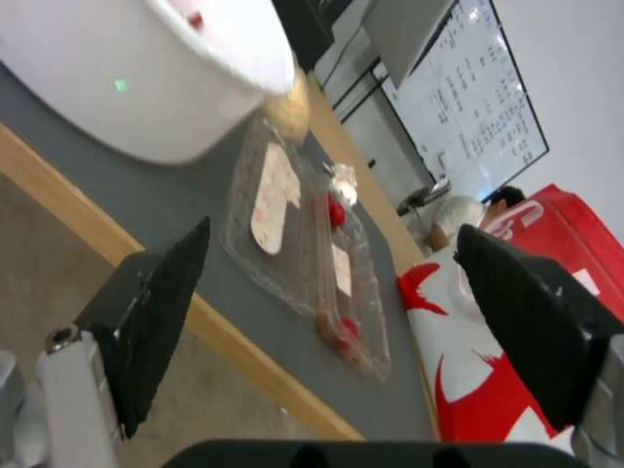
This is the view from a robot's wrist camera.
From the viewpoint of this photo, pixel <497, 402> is 0.403 meters away.
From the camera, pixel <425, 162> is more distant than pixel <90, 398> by 3.142 meters.
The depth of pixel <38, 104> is 0.177 meters.
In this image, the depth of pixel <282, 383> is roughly 0.252 meters.
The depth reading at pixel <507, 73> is 2.766 meters.
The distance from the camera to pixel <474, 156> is 3.164 meters.
